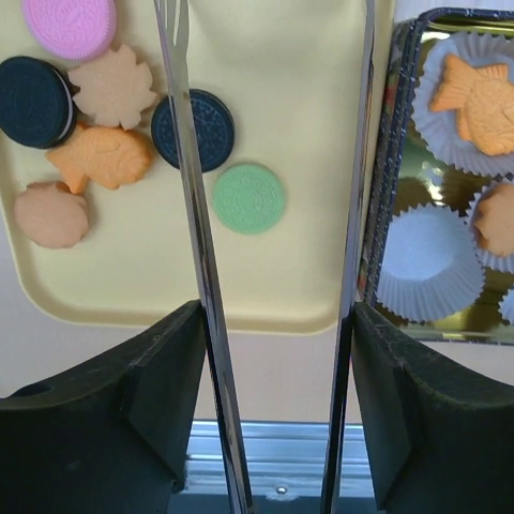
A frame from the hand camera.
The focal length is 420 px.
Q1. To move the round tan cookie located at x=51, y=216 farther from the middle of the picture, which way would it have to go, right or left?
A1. left

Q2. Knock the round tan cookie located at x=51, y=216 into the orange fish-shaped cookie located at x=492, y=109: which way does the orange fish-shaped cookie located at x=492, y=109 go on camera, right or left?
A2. right

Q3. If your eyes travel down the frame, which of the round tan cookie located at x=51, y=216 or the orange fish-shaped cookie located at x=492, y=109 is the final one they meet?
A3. the round tan cookie

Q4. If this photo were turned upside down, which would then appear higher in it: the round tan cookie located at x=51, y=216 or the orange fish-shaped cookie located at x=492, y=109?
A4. the round tan cookie

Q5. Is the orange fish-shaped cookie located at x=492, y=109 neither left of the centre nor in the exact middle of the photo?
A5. yes

